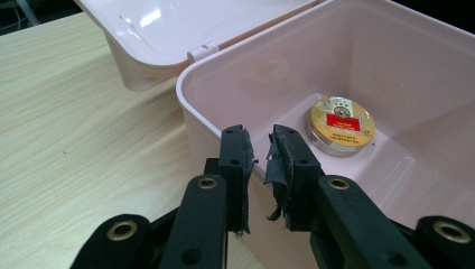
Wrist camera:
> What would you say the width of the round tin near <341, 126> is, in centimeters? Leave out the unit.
6.7
